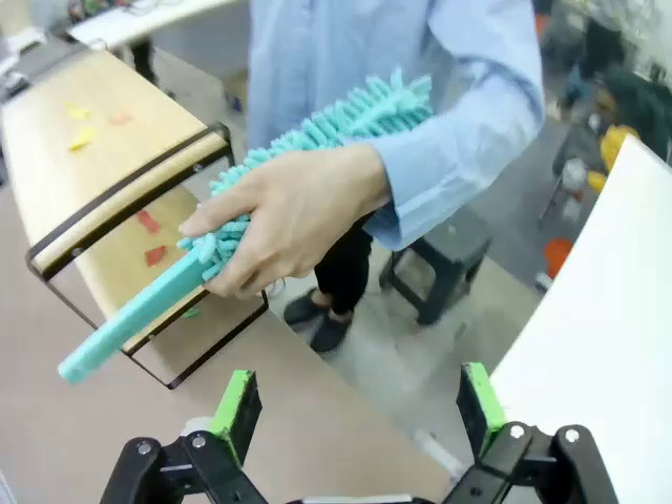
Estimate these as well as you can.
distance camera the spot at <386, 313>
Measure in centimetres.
155.4 cm.

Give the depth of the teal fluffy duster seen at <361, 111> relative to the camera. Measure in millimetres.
334 mm.

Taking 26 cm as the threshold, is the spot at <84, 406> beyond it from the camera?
Yes.

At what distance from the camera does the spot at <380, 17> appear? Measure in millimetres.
422 mm.

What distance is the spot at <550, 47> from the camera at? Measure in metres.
1.477 m.

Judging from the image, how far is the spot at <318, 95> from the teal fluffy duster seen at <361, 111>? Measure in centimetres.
23.8 cm.

